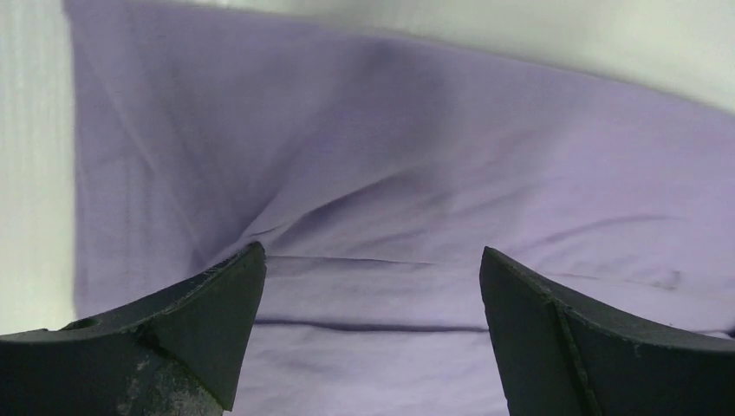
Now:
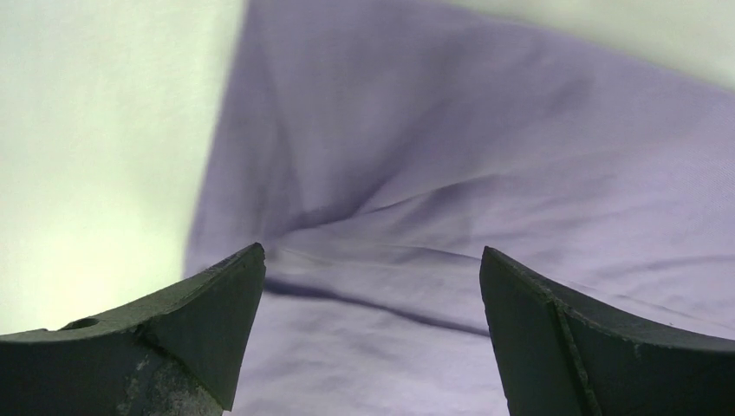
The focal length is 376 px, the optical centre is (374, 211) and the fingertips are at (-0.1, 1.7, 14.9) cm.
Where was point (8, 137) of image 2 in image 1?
out of view
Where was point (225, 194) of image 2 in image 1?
[102, 240]
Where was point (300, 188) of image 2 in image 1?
[182, 222]
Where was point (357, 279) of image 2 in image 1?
[270, 299]
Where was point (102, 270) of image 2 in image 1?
out of view
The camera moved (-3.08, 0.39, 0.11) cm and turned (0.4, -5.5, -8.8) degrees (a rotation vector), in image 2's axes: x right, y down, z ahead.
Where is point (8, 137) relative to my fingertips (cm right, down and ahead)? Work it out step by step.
Match in image 1: out of view, so can't triangulate
Depth by eye ≈ 13.8 cm
Right of the camera ≈ -13.6 cm
Down from the camera ≈ -2.8 cm
From the fingertips = (right, down, depth) − fingertips = (-13.6, -2.8, 13.8) − (-0.1, 1.7, 14.9) = (-13.5, -4.5, -1.1) cm
Between the fingers? no
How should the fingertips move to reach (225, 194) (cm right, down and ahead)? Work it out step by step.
Match in image 1: (102, 240)
Lens distortion: small
With the camera's turn undone = (102, 240) rotated by (-0.4, 5.5, 8.8) degrees = (152, 204)
Disparity in x = 152 − 225 = -73 px
Pixels from centre = 152 − 374 = -222 px
Depth = (focal length × move right − pixels from centre × move ahead) / disparity = (376 × (-3.08) − (-222) × 0.11) / (-73) = (-1158.08 − (-24.42)) / (-73) = -1133.66 / (-73) = 15.5 cm
Right of the camera = (x − centre x) × depth / focal length = (225 − 374) × 15.5 / 376 = -6.1 cm
Down from the camera = (y − centre y) × depth / focal length = (194 − 211) × 15.5 / 376 = -0.7 cm
From the fingertips = (right, down, depth) − fingertips = (-6.1, -0.7, 15.5) − (-0.1, 1.7, 14.9) = (-6.0, -2.4, 0.6) cm
Between the fingers? no
